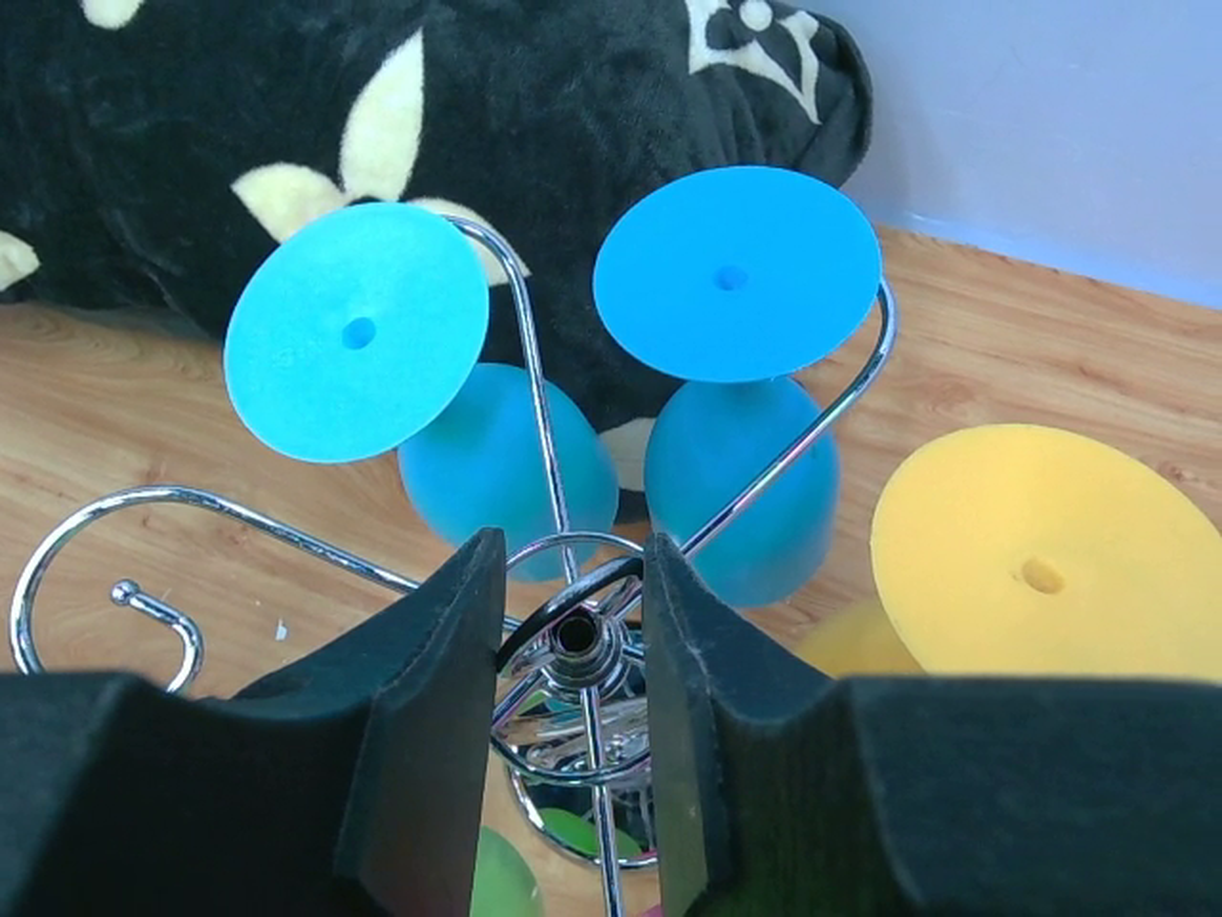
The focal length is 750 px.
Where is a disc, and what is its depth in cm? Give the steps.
Position in the image: (745, 268)
Endpoints: (594, 274), (881, 274)
Apparent span = 881 - 594 = 287 px
True span ≈ 7.4 cm
Distance = focal length × true span / apparent span = 750 × 7.4 / 287 = 19.3 cm
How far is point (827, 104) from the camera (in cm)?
48.0
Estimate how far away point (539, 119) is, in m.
0.362
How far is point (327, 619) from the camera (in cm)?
50.5
